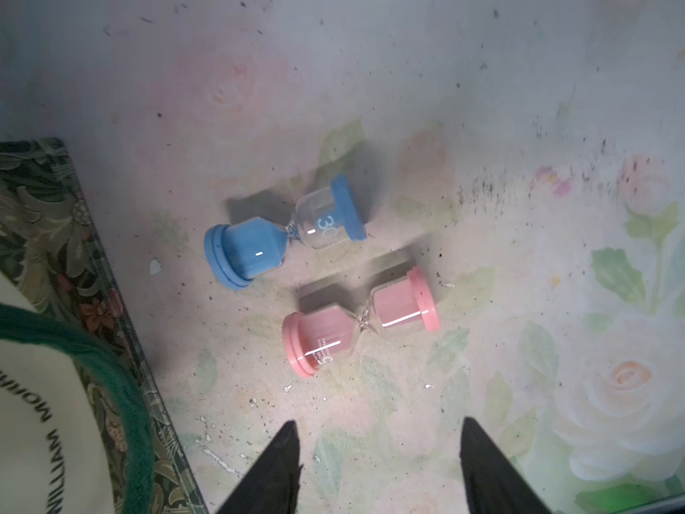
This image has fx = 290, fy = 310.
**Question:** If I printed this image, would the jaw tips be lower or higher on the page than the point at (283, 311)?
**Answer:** The jaw tips are lower in the image.

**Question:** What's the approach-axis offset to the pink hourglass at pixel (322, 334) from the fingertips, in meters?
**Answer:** The pink hourglass at pixel (322, 334) lies ahead of the gripper tips, along the gripper axis, by 0.096 m.

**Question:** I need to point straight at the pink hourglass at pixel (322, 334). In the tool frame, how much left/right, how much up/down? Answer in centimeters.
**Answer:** Aligning the claw with the pink hourglass at pixel (322, 334) in the gripper frame takes 3.5 cm to the left and 4.3 cm down.

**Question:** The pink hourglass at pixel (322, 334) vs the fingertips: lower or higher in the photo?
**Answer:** The pink hourglass at pixel (322, 334) is higher in the photo.

